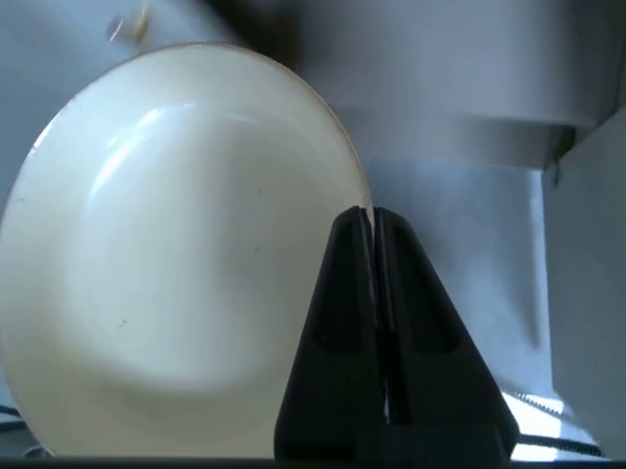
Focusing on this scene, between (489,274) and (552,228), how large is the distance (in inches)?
9.09

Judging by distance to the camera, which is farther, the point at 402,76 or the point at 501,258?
the point at 501,258

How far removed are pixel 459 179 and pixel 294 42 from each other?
487 mm

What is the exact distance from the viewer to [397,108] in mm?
525

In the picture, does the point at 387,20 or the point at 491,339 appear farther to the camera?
the point at 491,339

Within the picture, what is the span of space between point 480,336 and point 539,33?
597mm

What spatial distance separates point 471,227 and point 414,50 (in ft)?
1.53

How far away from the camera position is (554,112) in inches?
18.60

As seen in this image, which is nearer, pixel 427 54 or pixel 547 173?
pixel 427 54

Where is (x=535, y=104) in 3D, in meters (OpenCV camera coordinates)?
(0.258, -0.151, 0.480)

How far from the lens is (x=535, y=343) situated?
0.83m

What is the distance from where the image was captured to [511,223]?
0.86 metres

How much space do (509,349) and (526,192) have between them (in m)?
0.32

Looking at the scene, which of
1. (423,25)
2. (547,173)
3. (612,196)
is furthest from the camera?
(547,173)

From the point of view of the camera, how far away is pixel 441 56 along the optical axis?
51.6 cm

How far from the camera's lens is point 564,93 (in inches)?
18.60

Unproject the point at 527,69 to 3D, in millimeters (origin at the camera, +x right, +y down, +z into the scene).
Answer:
(252, -194, 486)

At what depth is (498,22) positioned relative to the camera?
1.639 ft

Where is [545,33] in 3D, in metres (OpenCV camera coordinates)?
(0.273, -0.236, 0.484)

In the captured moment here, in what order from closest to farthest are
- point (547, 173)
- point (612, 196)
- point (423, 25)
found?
1. point (612, 196)
2. point (423, 25)
3. point (547, 173)

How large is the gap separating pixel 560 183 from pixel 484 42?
0.838ft

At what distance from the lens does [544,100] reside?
47.8 cm

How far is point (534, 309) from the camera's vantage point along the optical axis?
0.84m
